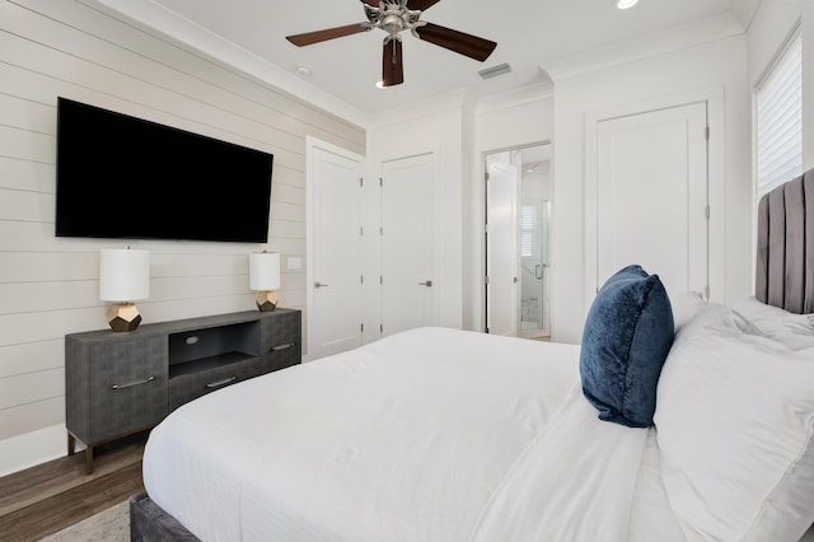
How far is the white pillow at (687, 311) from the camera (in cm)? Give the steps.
Edges: (674, 328), (707, 301)
True size ~ 16.8 cm
Apparent size = sqrt((707 - 674)**2 + (328 - 301)**2) = 43 px
Focal length ~ 380 px
Distance from the camera = focal length * true size / apparent size = 380 * 16.8 / 43 = 148.5 cm
